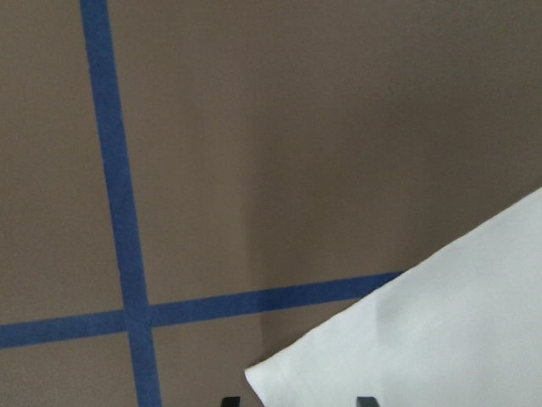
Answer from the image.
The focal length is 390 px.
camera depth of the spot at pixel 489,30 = 18 centimetres.
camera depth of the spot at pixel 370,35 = 17 centimetres.
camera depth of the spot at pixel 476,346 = 19 centimetres.
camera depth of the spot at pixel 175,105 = 16 centimetres.
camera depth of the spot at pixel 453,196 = 18 centimetres.
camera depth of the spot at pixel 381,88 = 17 centimetres.
